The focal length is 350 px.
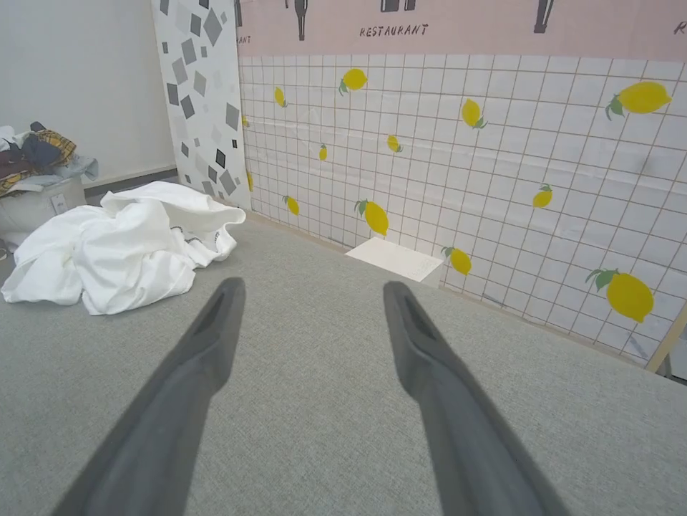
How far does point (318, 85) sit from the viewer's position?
39.07 inches

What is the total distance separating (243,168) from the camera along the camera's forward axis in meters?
1.334

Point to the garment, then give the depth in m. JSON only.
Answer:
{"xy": [119, 248], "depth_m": 0.346}

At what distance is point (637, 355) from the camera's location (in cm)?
77.4

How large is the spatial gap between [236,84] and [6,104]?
3.627 feet

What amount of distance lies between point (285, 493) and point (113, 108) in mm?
2043

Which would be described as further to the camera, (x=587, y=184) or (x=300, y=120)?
(x=300, y=120)

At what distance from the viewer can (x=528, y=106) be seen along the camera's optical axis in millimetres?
734

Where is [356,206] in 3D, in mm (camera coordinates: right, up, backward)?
(39, 156, -1079)

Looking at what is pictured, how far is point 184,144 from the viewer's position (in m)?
1.506

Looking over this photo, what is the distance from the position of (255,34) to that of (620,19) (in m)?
0.896

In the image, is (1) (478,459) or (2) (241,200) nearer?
(1) (478,459)

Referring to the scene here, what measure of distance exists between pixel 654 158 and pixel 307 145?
80.6 centimetres

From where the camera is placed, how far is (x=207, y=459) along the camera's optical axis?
0.750 feet

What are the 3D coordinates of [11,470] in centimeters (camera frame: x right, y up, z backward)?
(-23.0, -14.9, -21.2)

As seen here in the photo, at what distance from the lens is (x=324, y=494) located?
0.217 m

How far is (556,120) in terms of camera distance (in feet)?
2.350

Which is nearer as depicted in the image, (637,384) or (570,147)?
(637,384)
